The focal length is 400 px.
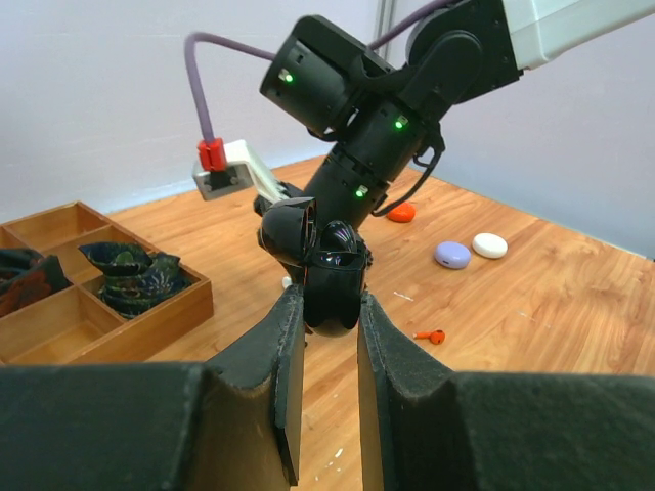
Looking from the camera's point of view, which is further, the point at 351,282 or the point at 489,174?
the point at 489,174

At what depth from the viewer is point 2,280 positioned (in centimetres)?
37.7

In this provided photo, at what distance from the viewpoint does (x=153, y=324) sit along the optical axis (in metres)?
0.366

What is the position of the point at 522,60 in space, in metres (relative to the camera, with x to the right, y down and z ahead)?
(0.121, -0.121, 0.253)

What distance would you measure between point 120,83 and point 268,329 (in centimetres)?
60.2

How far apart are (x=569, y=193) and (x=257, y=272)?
61.3cm

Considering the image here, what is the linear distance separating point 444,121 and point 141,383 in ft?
3.053

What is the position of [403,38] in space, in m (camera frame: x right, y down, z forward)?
(0.154, -0.464, 0.874)

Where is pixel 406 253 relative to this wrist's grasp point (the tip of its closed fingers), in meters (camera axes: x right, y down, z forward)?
(0.106, -0.013, 0.427)

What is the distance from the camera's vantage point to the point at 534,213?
0.812 m

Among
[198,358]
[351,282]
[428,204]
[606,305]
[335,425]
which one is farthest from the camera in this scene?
[428,204]

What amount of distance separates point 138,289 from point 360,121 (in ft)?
0.840

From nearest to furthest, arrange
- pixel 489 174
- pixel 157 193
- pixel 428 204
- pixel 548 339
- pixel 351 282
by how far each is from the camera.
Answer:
pixel 351 282, pixel 548 339, pixel 157 193, pixel 428 204, pixel 489 174

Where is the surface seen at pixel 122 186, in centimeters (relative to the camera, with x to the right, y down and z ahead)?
(-33.5, -9.9, 62.8)

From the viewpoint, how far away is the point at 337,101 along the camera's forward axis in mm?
282

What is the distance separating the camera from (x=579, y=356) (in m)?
0.428

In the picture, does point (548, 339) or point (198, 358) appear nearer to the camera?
point (198, 358)

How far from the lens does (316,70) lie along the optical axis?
0.275 meters

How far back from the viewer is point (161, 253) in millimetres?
404

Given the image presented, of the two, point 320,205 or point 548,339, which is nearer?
point 320,205

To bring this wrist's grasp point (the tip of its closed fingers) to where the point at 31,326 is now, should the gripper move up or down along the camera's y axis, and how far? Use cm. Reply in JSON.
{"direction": "down", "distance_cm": 5.2}

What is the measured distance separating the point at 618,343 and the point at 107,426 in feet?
1.810

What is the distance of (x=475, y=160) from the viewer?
86.0 centimetres

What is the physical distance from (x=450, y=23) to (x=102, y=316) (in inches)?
14.79

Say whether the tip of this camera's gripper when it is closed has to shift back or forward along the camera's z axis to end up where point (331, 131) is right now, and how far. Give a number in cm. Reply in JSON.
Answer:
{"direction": "forward", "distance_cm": 15.5}

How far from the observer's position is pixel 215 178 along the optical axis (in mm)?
288

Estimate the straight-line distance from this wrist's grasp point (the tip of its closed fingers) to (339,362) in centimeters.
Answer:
6.9
